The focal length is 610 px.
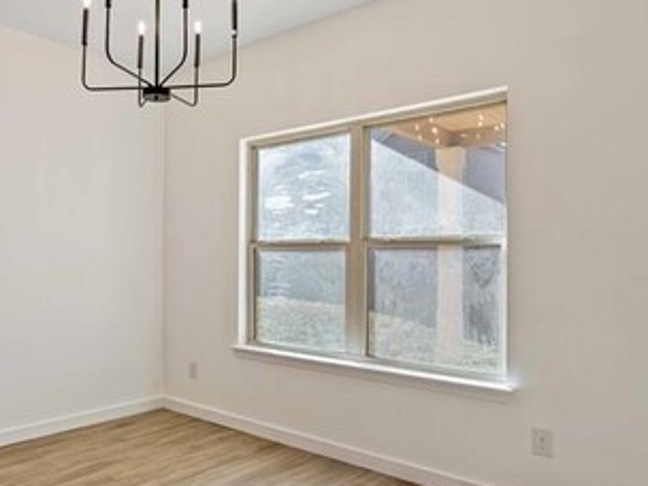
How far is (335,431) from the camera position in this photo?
3674mm

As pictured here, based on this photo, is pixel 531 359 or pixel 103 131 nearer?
pixel 531 359

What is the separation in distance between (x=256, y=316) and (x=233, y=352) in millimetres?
303

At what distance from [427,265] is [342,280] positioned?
1.94 feet

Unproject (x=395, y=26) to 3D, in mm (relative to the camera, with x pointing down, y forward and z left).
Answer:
(-1188, 3529, -363)

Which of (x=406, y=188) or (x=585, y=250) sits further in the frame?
(x=406, y=188)

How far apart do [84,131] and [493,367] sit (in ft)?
9.81

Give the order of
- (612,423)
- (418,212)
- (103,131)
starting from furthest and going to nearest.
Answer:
(103,131)
(418,212)
(612,423)

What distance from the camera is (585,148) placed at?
2950mm

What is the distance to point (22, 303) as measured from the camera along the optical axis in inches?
144

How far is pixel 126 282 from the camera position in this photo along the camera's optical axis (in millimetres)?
4349

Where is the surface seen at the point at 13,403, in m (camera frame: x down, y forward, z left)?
(1.03, 3.57, 1.98)

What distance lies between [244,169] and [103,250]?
117cm

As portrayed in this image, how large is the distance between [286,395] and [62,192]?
2019 mm

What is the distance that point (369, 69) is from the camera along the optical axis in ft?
11.9

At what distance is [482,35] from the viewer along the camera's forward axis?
3.24 m

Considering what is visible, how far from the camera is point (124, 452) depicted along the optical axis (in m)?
3.51

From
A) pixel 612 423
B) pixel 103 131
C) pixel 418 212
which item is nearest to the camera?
pixel 612 423

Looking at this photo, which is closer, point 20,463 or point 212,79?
point 20,463

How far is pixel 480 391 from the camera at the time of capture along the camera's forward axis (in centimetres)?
315

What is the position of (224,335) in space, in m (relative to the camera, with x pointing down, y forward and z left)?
(0.66, 4.26, 0.72)

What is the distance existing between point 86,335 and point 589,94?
10.8 feet

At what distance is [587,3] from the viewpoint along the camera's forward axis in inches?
117
